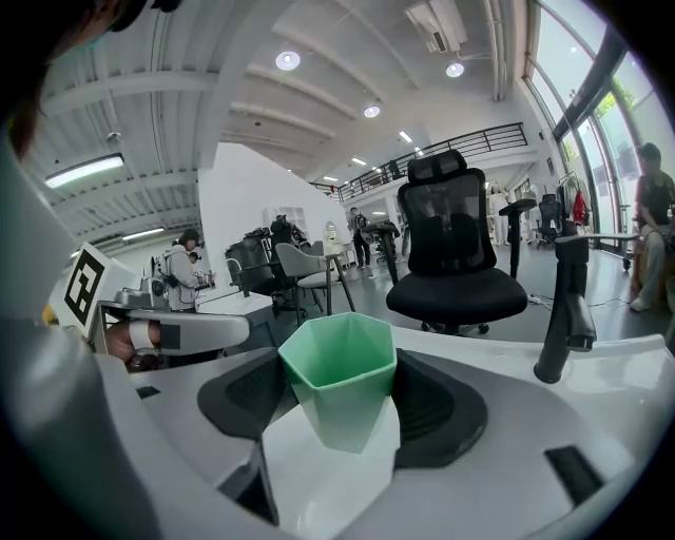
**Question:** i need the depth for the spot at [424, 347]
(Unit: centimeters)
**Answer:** 24.5 cm

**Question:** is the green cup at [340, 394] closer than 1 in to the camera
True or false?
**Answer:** false

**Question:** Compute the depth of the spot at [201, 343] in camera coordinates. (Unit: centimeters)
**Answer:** 8.9 cm

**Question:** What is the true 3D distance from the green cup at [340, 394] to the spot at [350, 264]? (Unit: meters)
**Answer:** 4.687 m

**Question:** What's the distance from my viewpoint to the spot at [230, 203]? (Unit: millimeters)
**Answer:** 2302 mm

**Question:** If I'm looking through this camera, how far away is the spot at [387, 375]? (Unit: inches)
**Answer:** 2.5 in

